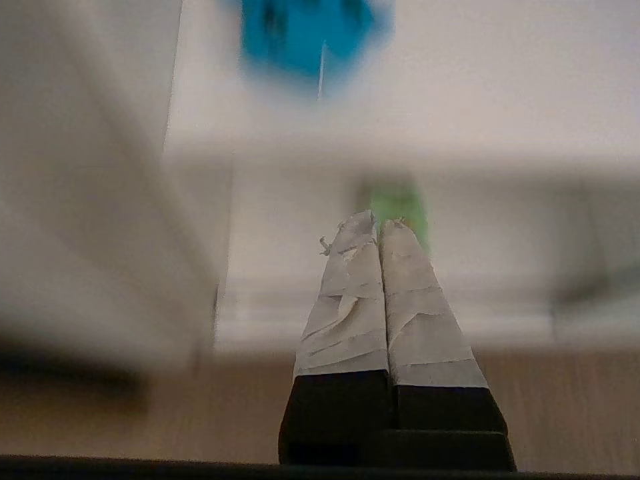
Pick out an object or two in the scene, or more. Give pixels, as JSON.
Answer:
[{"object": "teal-blue plush creature", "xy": [312, 33]}]

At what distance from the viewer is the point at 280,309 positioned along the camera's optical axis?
747mm

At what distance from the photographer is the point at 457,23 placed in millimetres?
491

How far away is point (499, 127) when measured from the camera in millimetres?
428

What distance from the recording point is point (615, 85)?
0.47m

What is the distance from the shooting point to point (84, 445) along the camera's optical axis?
0.71 m

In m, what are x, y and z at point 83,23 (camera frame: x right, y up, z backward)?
(-0.137, 0.125, -0.254)

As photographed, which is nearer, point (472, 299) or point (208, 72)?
point (208, 72)

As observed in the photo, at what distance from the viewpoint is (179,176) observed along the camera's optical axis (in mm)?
404

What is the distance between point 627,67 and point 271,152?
0.43 meters

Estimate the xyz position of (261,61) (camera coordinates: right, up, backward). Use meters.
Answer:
(-0.056, 0.173, -0.425)

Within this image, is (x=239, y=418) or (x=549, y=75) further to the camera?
(x=239, y=418)

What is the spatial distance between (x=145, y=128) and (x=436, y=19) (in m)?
0.35

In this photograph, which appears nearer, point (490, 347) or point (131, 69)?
point (131, 69)

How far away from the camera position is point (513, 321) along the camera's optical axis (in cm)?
80.6

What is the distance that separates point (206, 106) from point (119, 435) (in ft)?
1.99

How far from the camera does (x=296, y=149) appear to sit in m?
0.39

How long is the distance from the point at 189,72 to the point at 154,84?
0.07m
